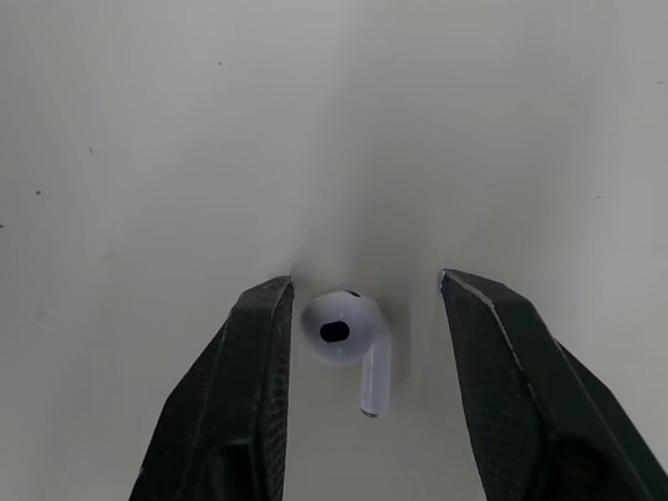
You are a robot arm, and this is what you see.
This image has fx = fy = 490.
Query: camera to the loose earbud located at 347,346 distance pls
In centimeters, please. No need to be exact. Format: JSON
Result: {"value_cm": 10}
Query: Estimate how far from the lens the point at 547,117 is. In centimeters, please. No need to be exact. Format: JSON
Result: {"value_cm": 10}
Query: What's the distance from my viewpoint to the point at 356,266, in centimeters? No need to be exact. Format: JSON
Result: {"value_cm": 10}
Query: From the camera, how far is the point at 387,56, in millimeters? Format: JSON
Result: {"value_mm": 96}
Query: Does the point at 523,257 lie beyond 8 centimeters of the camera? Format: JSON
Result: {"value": true}
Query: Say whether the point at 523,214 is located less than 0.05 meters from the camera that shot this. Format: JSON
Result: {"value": false}
